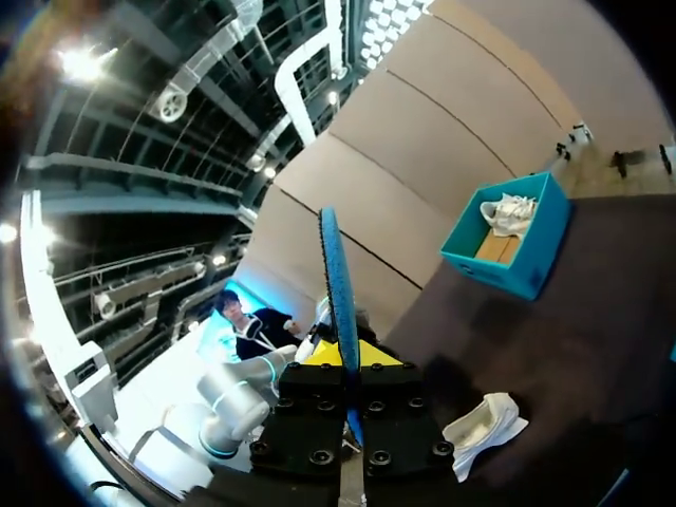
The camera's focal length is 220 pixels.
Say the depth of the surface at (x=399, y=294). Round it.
About 1.8 m.
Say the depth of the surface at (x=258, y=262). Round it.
About 2.0 m.
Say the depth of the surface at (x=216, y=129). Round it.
About 3.7 m.
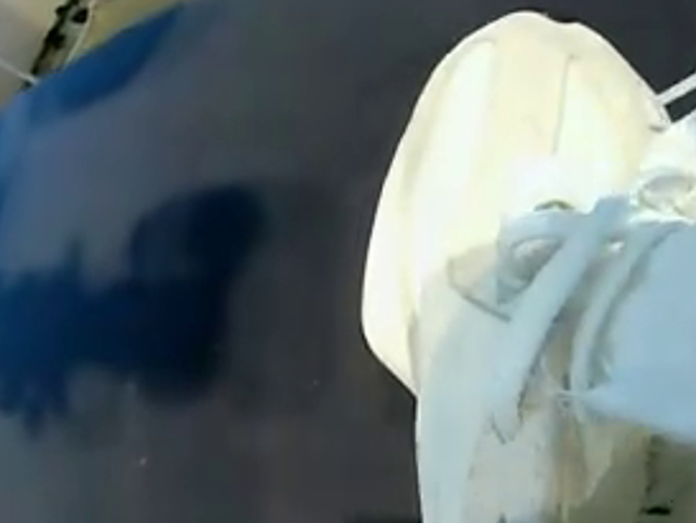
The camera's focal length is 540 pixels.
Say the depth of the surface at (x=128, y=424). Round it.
About 0.3 m.
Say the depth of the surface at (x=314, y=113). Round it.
About 0.3 m.
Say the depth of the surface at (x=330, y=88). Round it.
About 0.3 m.
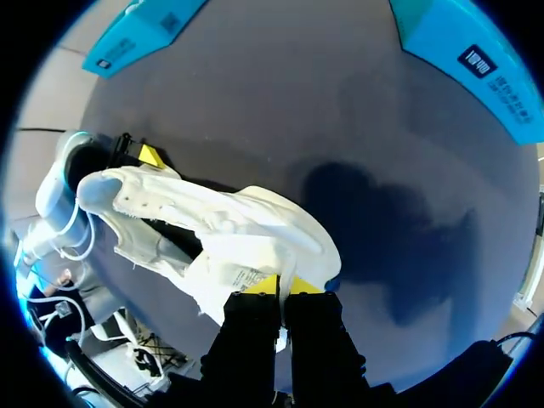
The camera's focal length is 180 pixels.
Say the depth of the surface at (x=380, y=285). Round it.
About 0.2 m.
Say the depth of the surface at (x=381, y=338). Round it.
About 0.2 m.
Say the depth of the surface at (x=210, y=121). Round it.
About 0.2 m.
